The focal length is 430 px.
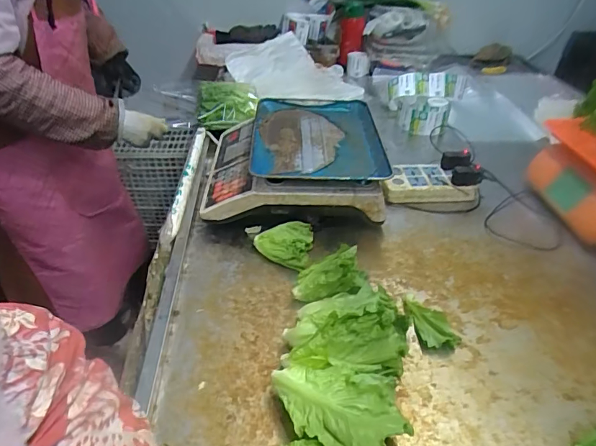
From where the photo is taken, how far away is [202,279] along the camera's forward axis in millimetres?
641

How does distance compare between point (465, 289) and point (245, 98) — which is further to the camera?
point (245, 98)

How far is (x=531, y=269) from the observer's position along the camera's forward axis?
68.4 centimetres

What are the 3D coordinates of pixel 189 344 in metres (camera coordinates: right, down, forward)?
(-0.139, 0.156, 0.547)

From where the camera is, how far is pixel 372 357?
19.11 inches

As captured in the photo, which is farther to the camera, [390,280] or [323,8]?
[323,8]

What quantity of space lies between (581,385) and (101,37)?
1.168 m

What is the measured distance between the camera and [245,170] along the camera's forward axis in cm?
77.2

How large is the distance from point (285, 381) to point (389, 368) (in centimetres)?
11.9

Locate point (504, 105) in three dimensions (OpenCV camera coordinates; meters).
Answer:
(0.583, -0.333, 1.201)

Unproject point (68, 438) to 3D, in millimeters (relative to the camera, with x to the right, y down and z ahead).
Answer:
(-155, 146, 287)

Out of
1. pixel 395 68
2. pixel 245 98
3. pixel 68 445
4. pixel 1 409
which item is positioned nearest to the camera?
pixel 1 409

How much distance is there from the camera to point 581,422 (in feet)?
1.569

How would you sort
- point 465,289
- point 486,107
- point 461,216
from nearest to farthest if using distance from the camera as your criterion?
point 465,289 → point 461,216 → point 486,107

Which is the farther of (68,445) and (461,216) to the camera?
(461,216)

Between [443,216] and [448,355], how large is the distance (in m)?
0.330

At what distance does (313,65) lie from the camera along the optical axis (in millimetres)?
1394

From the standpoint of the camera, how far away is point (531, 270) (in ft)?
2.230

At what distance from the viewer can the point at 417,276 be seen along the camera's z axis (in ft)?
2.169

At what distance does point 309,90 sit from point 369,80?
0.207 meters

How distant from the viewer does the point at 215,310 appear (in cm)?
59.7

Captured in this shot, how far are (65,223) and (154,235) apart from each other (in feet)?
1.579

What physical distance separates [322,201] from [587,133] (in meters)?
0.556
